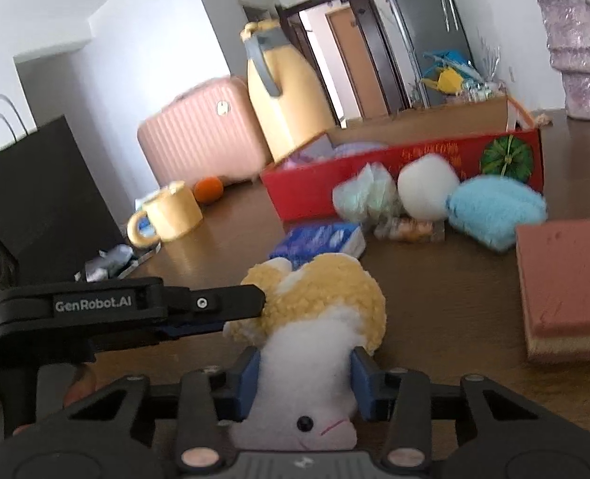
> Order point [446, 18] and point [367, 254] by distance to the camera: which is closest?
Of point [446, 18] and point [367, 254], the shallower in depth is point [367, 254].
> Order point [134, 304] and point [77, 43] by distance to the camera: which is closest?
Of point [134, 304] and point [77, 43], the shallower in depth is point [134, 304].
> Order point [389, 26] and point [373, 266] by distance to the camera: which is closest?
Of point [389, 26] and point [373, 266], the shallower in depth is point [373, 266].
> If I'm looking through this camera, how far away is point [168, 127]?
The camera is separated from point [168, 127] by 746 mm.
